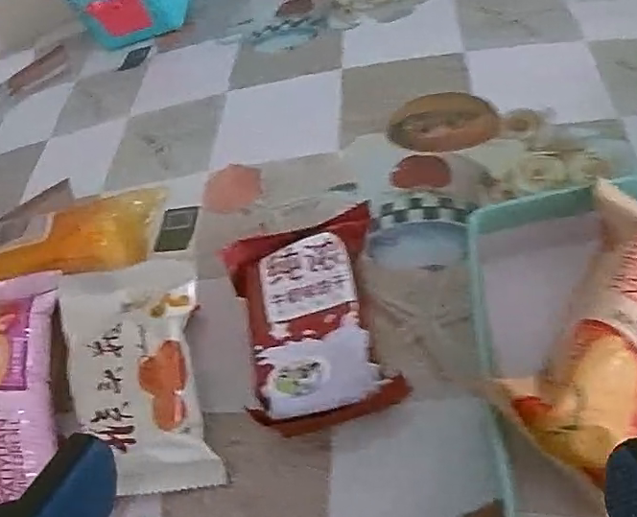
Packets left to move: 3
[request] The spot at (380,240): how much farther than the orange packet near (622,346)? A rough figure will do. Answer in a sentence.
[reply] The spot at (380,240) is farther from the camera than the orange packet near (622,346) by 9 cm.
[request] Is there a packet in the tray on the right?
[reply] Yes, there is.
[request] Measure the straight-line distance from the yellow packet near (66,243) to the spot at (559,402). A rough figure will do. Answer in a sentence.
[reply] The estimated distance from the spot at (559,402) to the yellow packet near (66,243) is 20 cm.
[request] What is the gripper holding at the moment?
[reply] The gripper does not appear to be holding anything.
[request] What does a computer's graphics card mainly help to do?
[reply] Draw images on the screen
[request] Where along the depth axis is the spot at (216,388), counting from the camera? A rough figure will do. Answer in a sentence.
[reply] The depth of the spot at (216,388) is 22 cm.
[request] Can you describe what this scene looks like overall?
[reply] Several wrapped packets lie on a grey-and-white checked surface printed with pictures. On the right, another packet is in a teal-edged tray, and part of a blue container shows at the top left. Two dark blue gripper tips are visible in the bottom corners.
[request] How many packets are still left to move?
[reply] 3 packets
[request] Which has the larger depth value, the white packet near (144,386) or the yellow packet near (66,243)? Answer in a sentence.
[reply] Given the white packet near (144,386) and the yellow packet near (66,243), the farther one from the lens is the yellow packet.
